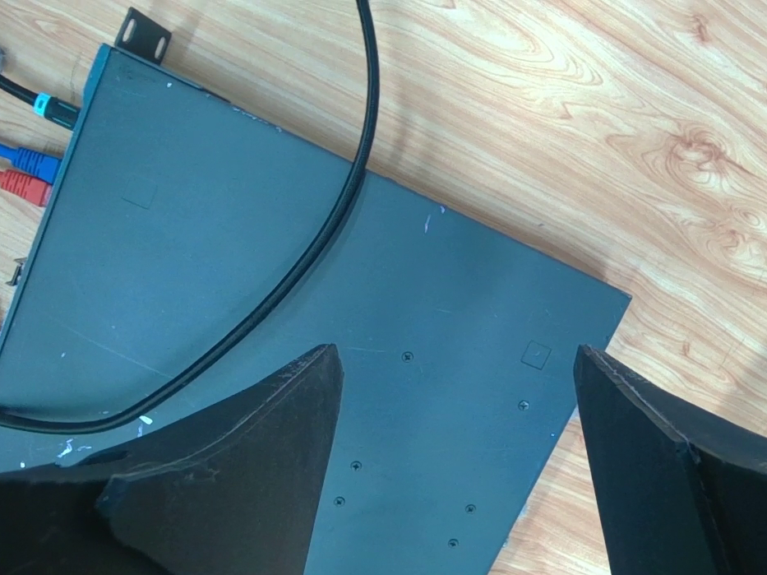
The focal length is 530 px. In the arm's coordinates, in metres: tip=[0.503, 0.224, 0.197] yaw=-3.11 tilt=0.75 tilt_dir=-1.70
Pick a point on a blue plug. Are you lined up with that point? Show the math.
Blue plug: pixel (29, 159)
Going straight down, the gripper lands at: (423, 291)
Offset right in the image: about -0.199 m
Offset up in the image: about 0.070 m
Image right, in the arm's axes = (cos(yaw), sin(yaw)) = (cos(-3.11), sin(-3.11)) = (-1.000, -0.032)
Image up, in the arm's axes = (-sin(yaw), cos(yaw)) = (0.032, -1.000)
Move = offset right * image right + offset up * image up = -0.199 * (-1.000, -0.032) + 0.070 * (0.032, -1.000) = (0.201, -0.064) m
New position = tip + move = (0.503, 0.224) + (0.201, -0.064) = (0.704, 0.160) m
Distance to move = sqrt(0.201^2 + (-0.064)^2) = 0.211 m
Lined up (within 0.02 m)? 0.211 >= 0.02, so no
